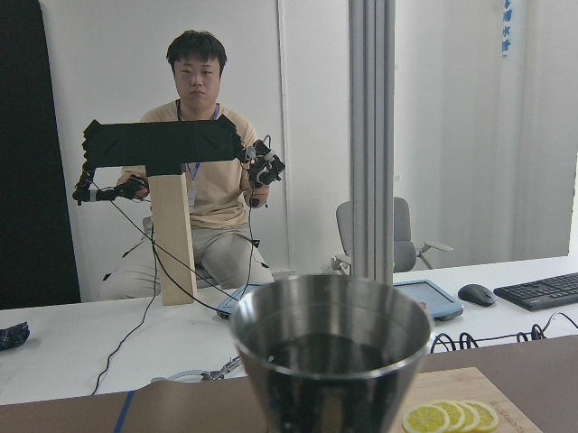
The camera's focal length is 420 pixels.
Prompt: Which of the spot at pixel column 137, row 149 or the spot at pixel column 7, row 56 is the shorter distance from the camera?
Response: spot at pixel column 137, row 149

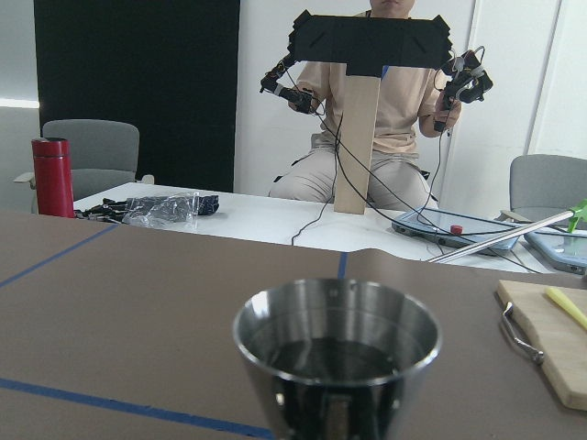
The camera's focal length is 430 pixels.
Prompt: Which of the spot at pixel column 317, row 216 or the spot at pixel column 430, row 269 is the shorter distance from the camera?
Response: spot at pixel column 430, row 269

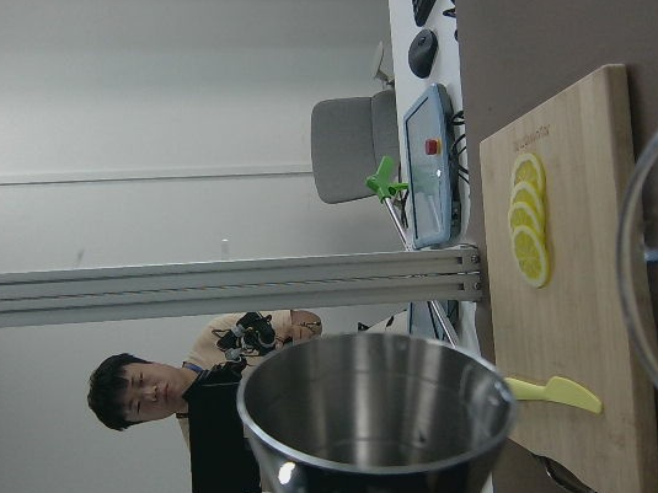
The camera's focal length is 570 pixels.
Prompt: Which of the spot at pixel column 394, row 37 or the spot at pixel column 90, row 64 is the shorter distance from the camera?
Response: spot at pixel column 394, row 37

